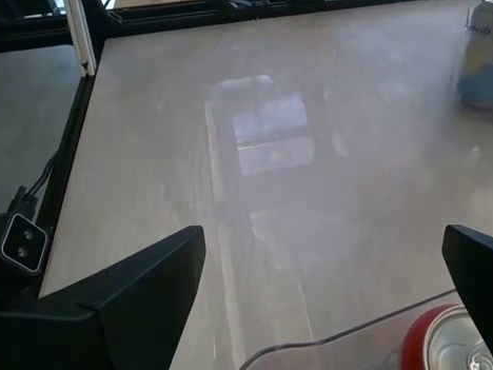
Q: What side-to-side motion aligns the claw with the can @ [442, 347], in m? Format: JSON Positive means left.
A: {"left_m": -0.057}
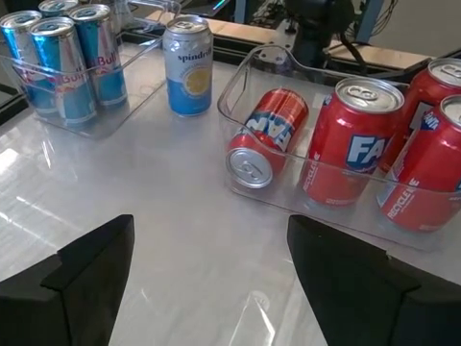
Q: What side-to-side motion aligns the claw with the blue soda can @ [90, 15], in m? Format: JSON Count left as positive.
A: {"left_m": 0.132}
